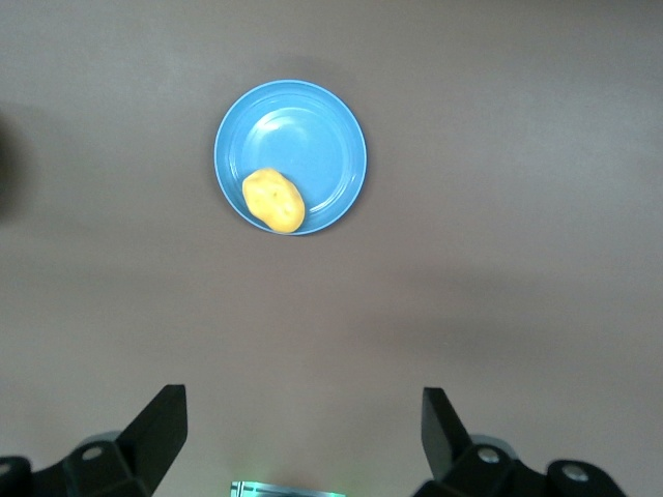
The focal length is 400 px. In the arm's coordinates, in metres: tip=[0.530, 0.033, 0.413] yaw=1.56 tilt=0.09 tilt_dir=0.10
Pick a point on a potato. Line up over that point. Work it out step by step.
Potato: at (274, 200)
Spot straight below the gripper: (320, 232)
Error right in the image ≈ -0.058 m
Error up in the image ≈ 0.050 m
Image right, in the arm's axes = (cos(yaw), sin(yaw)) = (cos(1.56), sin(1.56)) = (0.011, 1.000)
Image up, in the arm's axes = (-sin(yaw), cos(yaw)) = (-1.000, 0.011)
Move = error right × image right + error up × image up = -0.058 × (0.011, 1.000) + 0.050 × (-1.000, 0.011) = (-0.051, -0.057) m
Target = tip + move = (0.530, 0.033) + (-0.051, -0.057) = (0.479, -0.024) m
Length of the move = √((-0.051)² + (-0.057)²) = 0.076 m
Already lined up (within 0.02 m)? 0.076 ≥ 0.02, so no
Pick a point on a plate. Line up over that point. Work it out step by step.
Plate: at (311, 128)
Spot straight below the gripper: (320, 232)
Error right in the image ≈ -0.011 m
Error up in the image ≈ 0.141 m
Image right, in the arm's axes = (cos(yaw), sin(yaw)) = (cos(1.56), sin(1.56)) = (0.011, 1.000)
Image up, in the arm's axes = (-sin(yaw), cos(yaw)) = (-1.000, 0.011)
Move = error right × image right + error up × image up = -0.011 × (0.011, 1.000) + 0.141 × (-1.000, 0.011) = (-0.141, -0.009) m
Target = tip + move = (0.530, 0.033) + (-0.141, -0.009) = (0.389, 0.024) m
Length of the move = √((-0.141)² + (-0.009)²) = 0.141 m
Already lined up (within 0.02 m)? 0.141 ≥ 0.02, so no
